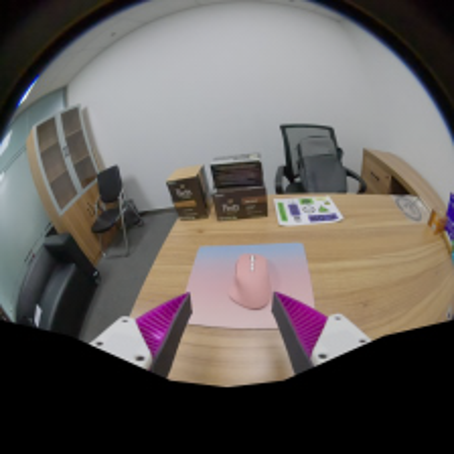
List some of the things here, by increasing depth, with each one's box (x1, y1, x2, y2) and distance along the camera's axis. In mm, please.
1. pink computer mouse: [229, 253, 272, 310]; 309 mm
2. pink blue mouse pad: [186, 243, 314, 328]; 394 mm
3. brown cardboard box: [213, 186, 268, 221]; 487 mm
4. brown cardboard box: [166, 166, 211, 221]; 501 mm
5. sticker sheet: [274, 197, 343, 227]; 502 mm
6. black office chair: [276, 124, 367, 195]; 983 mm
7. black office chair: [91, 166, 144, 257]; 1611 mm

